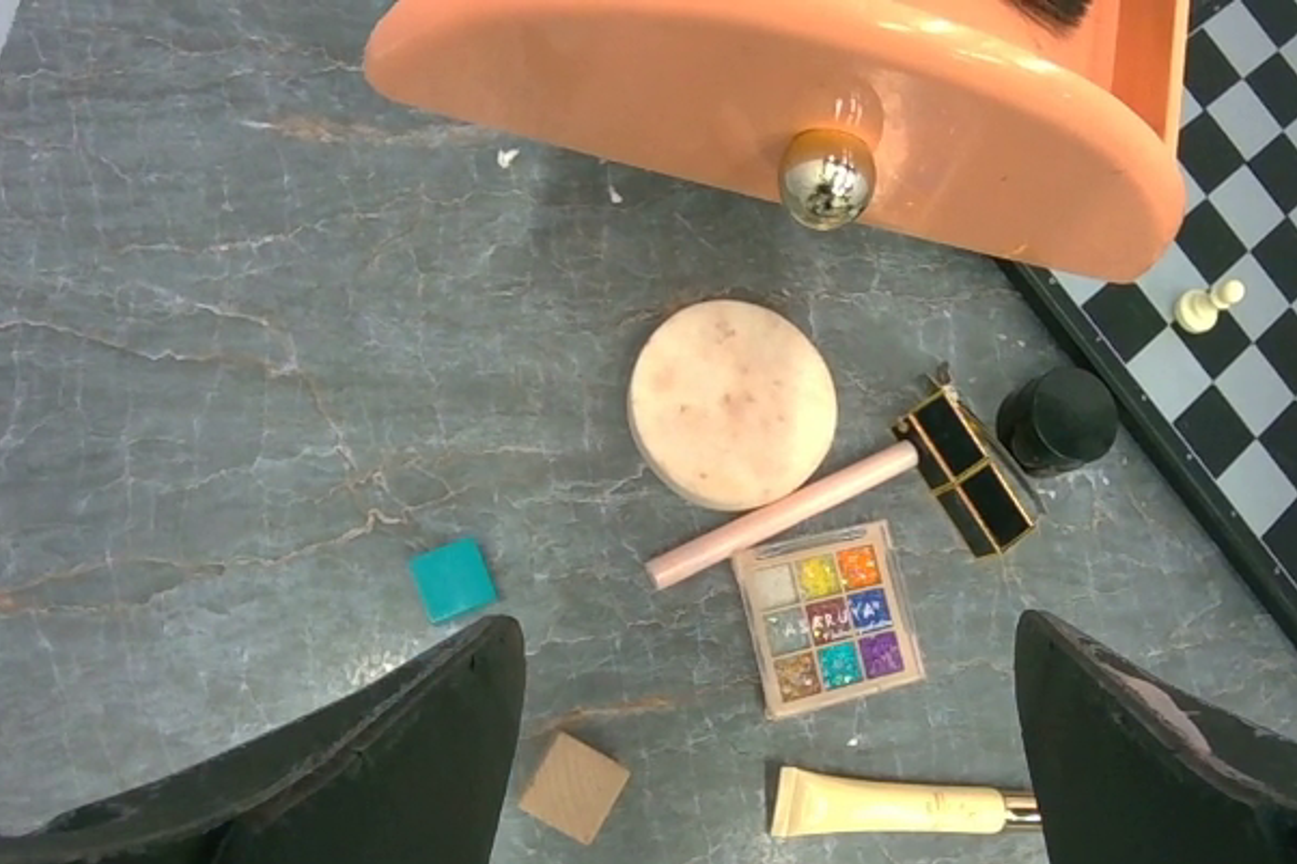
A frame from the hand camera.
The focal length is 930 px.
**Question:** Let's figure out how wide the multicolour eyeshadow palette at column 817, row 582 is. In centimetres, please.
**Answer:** approx. 6.9 centimetres

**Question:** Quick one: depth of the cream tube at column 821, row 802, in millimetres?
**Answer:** approx. 373 millimetres

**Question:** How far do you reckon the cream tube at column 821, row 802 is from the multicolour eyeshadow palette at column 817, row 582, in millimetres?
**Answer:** approx. 90 millimetres

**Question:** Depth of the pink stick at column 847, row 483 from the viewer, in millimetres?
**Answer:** approx. 401 millimetres

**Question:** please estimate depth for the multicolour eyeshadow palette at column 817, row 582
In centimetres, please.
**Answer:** approx. 39.6 centimetres

